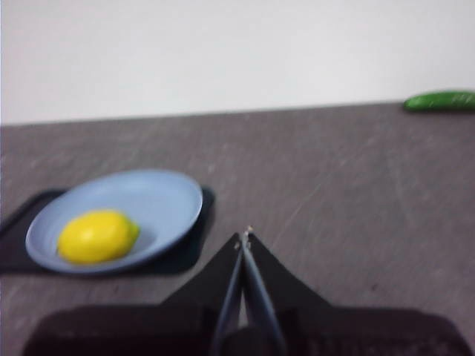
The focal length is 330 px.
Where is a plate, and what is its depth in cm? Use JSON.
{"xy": [159, 201], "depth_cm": 45.9}
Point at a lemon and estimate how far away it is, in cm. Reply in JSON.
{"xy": [96, 235], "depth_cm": 33.5}
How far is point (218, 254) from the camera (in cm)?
10.8
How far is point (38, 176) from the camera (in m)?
0.579
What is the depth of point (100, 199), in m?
0.466
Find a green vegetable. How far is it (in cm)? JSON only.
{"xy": [439, 101], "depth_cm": 70.4}
